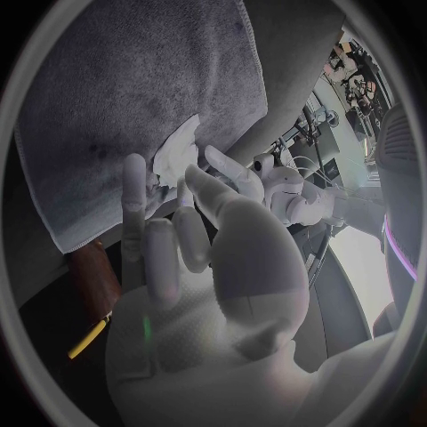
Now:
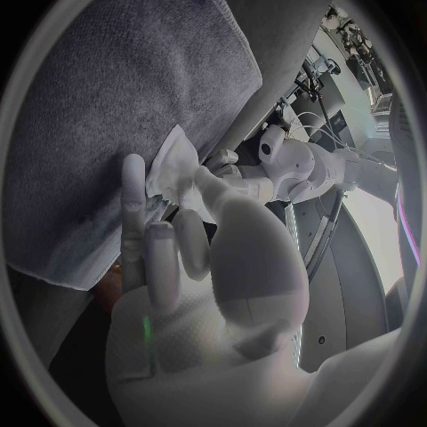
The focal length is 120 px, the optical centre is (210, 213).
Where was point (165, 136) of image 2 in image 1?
[185, 119]
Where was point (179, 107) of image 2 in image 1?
[203, 98]
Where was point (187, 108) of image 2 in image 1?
[208, 104]
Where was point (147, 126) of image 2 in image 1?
[177, 99]
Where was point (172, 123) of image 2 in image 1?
[194, 109]
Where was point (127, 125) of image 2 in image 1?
[166, 86]
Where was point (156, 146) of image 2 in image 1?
[176, 123]
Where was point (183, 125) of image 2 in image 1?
[201, 118]
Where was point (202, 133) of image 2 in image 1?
[211, 137]
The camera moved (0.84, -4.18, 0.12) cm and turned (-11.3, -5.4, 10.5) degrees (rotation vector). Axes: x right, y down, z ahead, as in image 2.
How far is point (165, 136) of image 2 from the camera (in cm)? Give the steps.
In image 1: (185, 119)
Lens distortion: too large to triangulate
Depth ≈ 9.9 cm
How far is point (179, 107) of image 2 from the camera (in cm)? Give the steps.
In image 1: (203, 98)
Lens distortion: too large to triangulate
Depth ≈ 8.2 cm
